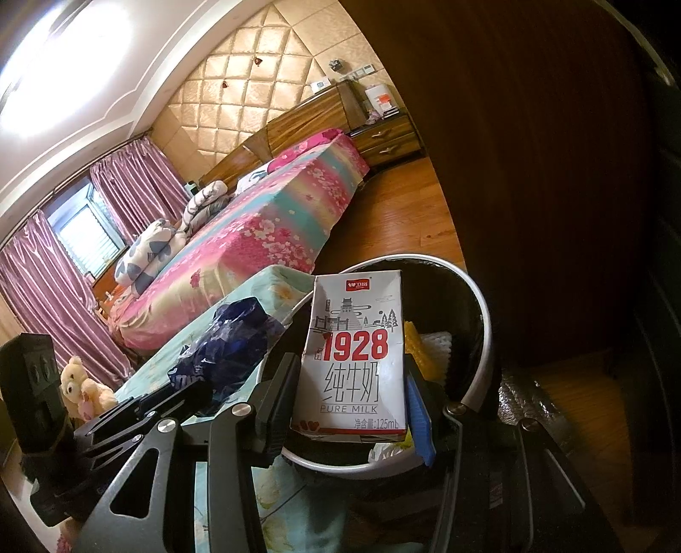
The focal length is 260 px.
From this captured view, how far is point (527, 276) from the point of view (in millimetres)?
346

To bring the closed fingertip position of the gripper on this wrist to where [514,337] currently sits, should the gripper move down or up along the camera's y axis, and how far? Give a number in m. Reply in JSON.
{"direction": "down", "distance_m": 0.044}

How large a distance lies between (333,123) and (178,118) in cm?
191.0

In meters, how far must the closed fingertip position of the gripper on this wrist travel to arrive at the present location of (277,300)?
0.244

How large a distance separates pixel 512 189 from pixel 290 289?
34.1 centimetres

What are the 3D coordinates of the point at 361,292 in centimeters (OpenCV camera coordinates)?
(0.7, -0.2, 12.2)

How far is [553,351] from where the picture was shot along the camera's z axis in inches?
16.71

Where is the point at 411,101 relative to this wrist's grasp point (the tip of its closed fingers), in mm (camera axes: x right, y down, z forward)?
(73, -258, 107)

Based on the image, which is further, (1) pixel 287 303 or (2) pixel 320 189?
(2) pixel 320 189

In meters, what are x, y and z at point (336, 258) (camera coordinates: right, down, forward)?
(-0.053, -0.190, 1.352)

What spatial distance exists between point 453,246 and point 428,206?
0.413 metres

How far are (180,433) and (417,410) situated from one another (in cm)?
7.9

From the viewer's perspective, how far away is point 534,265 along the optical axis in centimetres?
33.1

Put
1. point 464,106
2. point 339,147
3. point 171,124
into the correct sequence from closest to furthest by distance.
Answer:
1. point 464,106
2. point 339,147
3. point 171,124

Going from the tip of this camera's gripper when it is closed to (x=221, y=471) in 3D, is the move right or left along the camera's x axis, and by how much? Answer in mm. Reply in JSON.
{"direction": "left", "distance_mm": 32}

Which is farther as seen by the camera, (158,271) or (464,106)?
(158,271)

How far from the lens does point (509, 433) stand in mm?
65

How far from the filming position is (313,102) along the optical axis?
1.805 meters

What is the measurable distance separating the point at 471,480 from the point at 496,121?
1.103 ft

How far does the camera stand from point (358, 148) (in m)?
1.887

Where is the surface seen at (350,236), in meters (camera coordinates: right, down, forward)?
(0.023, -0.331, 1.461)

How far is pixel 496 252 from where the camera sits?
0.342 m

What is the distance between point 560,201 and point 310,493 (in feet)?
1.402

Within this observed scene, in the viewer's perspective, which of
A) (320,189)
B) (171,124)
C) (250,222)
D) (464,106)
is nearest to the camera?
(464,106)

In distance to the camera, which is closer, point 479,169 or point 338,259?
point 479,169

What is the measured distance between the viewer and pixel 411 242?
3.768ft

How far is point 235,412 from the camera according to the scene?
7.4cm
